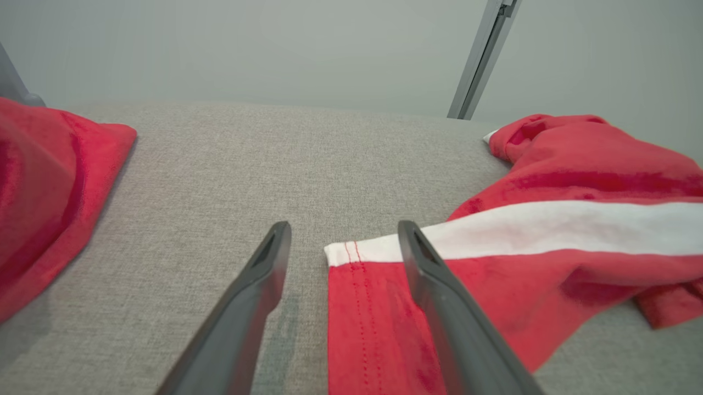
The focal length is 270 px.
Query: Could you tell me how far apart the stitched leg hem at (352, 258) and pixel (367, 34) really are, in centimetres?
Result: 54.3 cm
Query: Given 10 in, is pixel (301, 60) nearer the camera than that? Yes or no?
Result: No.
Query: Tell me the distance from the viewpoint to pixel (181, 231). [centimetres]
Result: It's roughly 15.6 cm from the lens.
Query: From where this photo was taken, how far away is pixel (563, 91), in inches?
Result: Roughly 24.6 in from the viewpoint.
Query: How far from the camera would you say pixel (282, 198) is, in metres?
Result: The depth is 0.184 m.
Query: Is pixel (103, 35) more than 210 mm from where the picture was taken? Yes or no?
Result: Yes.
